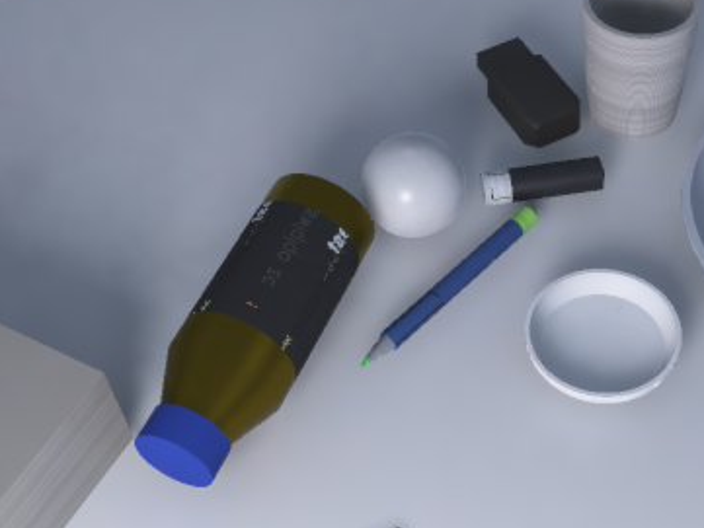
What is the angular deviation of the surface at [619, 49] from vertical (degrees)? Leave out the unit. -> 3
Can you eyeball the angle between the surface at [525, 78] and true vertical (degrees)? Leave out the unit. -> 90
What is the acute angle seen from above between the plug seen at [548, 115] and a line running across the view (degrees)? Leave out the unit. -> 66
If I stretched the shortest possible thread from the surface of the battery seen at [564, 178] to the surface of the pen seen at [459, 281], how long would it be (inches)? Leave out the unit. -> 0.2
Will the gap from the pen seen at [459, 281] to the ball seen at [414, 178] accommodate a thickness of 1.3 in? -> no
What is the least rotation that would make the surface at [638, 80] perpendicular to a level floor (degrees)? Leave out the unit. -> 4
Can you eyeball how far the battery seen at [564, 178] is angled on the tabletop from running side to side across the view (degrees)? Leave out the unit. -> 5
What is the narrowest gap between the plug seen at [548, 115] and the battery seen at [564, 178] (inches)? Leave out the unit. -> 0.6
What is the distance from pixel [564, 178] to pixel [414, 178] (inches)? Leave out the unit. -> 2.7
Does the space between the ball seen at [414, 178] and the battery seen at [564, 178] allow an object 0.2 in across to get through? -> yes
